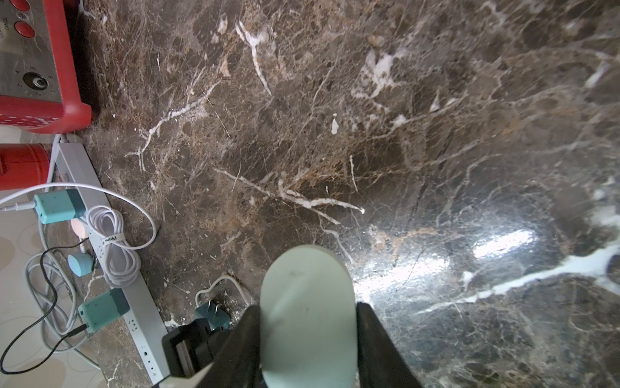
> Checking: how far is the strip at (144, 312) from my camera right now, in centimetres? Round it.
35 centimetres
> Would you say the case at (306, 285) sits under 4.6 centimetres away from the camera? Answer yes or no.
no
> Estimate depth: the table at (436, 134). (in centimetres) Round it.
14 centimetres
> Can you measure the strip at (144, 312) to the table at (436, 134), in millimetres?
465 millimetres
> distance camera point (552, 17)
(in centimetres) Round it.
11 centimetres
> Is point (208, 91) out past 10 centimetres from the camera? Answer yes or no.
yes
